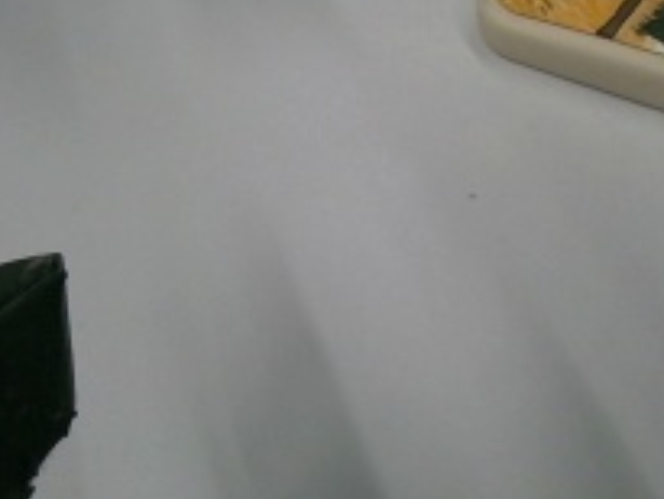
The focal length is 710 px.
What's the z-distance of point [131, 11] from the camera? (in cm) Round it. Leave out the unit.
Answer:
22
depth of point [497, 471]
(in cm) Round it. Leave out the unit.
Answer:
13
What distance separates point [176, 387] from the camera? (in cm) Round it. Leave out the unit.
Answer:
15
Is it the case that point [571, 338] is closer to the camera than point [348, 183]? Yes or no?
Answer:
yes
How far is point [234, 225] from me, looking through this camera? (in cm) Round it. Leave out the unit.
Answer:
17
What is the distance between the camera and point [639, 286]? (in cm) Round it. Leave out the unit.
Answer:
14
How far do you reckon point [176, 387] is from point [571, 338]? (in cm) Round it. Leave out the unit.
Answer:
8
